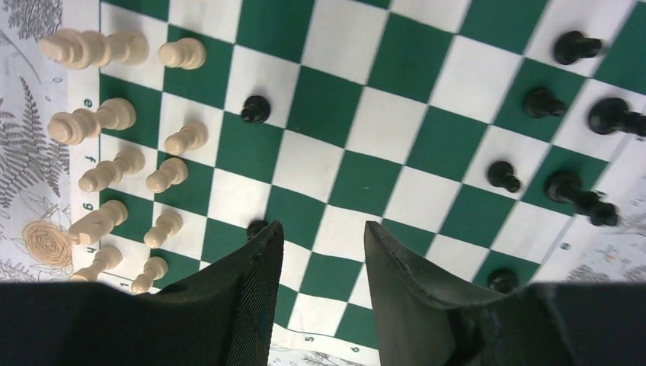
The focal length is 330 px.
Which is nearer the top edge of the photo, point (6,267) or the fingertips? The fingertips
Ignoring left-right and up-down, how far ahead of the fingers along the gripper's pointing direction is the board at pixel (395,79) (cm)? 7.6
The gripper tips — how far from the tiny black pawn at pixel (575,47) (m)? 0.148
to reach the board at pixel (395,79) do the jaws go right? Yes
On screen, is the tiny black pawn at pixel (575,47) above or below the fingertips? Above
